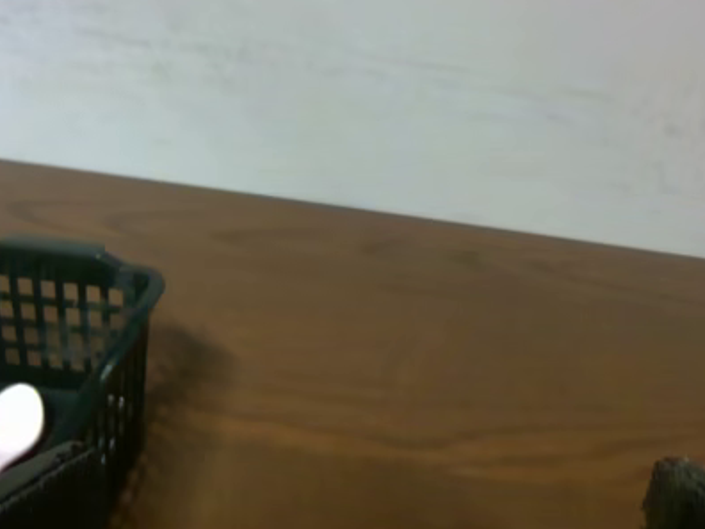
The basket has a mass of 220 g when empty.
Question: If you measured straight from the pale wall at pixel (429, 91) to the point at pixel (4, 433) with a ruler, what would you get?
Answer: 42.7 cm

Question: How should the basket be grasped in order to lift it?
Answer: It should be gripped gently by its rim and kept level so that its contents do not spill.

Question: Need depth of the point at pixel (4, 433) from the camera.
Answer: 29.2 cm

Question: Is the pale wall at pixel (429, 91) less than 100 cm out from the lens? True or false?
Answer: True

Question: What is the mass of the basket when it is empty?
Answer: 220 g.

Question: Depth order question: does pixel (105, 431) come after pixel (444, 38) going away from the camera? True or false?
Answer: False

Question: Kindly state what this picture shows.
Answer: The picture shows a dark basket with openwork sides, containing a white item, on a brown wooden surface in front of a pale wall.

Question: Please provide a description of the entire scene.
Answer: A brown wood-grained surface extends across the view, with a pale wall behind it. A dark green lattice-sided basket stands at the left, holding a white object with a rounded end. Dark parts, apparently belonging to the gripper, are visible at the lower left and lower right edges.

